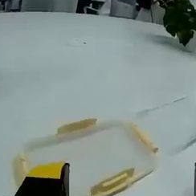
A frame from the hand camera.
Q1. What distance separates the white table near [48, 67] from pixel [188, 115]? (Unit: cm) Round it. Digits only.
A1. 35

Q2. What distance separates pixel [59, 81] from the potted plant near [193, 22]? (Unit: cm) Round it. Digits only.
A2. 72

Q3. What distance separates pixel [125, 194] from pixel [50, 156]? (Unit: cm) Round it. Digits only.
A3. 11

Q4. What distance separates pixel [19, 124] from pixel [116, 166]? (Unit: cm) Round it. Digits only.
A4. 16

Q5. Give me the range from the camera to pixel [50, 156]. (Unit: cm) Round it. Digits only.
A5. 22

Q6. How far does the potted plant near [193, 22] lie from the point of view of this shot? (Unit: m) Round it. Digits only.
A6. 0.70

